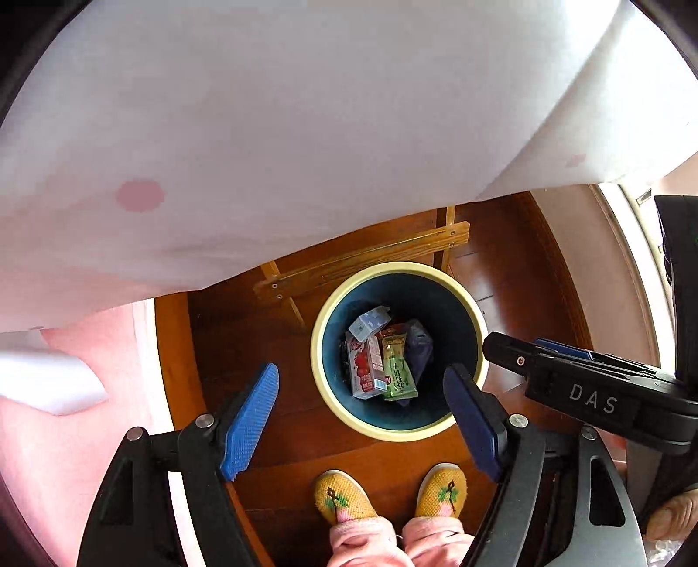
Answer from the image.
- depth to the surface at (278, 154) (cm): 9.8
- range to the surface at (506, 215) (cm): 71.4
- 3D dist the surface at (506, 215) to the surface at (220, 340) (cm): 90.2
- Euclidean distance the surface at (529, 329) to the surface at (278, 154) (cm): 75.2
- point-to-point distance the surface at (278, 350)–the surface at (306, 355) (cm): 7.2
